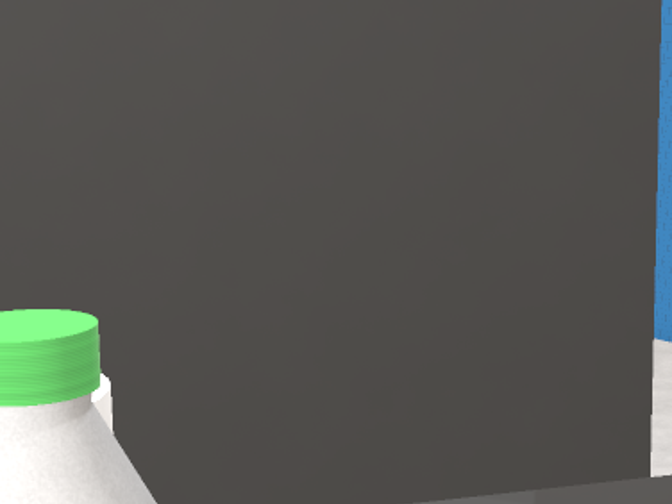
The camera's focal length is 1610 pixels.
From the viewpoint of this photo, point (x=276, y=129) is 102.9 centimetres away.
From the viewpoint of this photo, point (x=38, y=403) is 31.5 centimetres away.
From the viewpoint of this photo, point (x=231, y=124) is 102.0 centimetres away.
